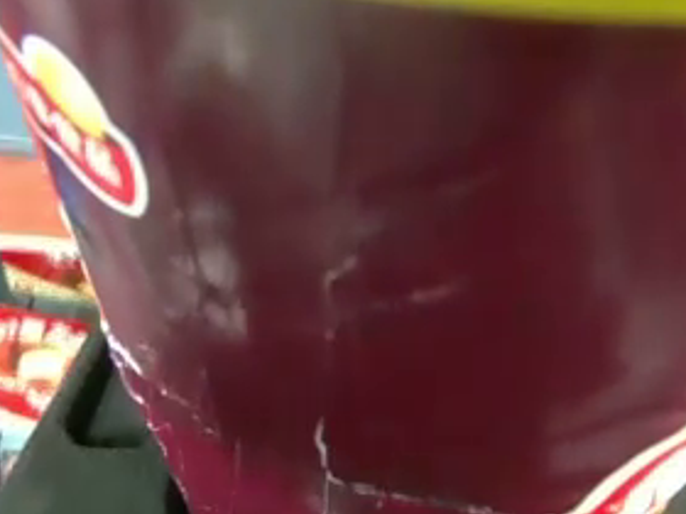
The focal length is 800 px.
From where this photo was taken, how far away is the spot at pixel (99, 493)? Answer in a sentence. The distance between the camera and the spot at pixel (99, 493) comes out to 3.1 inches.
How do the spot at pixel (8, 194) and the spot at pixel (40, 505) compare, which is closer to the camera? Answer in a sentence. In the depth comparison of the spot at pixel (8, 194) and the spot at pixel (40, 505), the closer one is the spot at pixel (40, 505).
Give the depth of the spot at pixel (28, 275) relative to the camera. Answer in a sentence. The range from the camera to the spot at pixel (28, 275) is 25.4 inches.
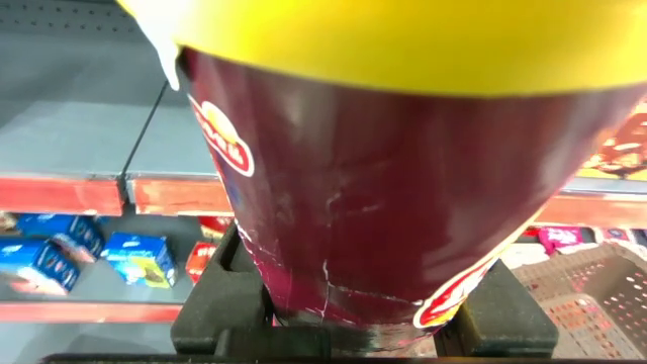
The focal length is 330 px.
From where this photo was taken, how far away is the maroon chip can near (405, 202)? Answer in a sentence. The distance between the camera and the maroon chip can near (405, 202) comes out to 1.9 inches.
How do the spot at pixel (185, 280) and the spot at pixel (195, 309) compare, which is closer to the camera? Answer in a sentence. In the depth comparison of the spot at pixel (185, 280) and the spot at pixel (195, 309), the closer one is the spot at pixel (195, 309).
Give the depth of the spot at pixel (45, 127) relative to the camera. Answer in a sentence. The range from the camera to the spot at pixel (45, 127) is 16.4 inches.
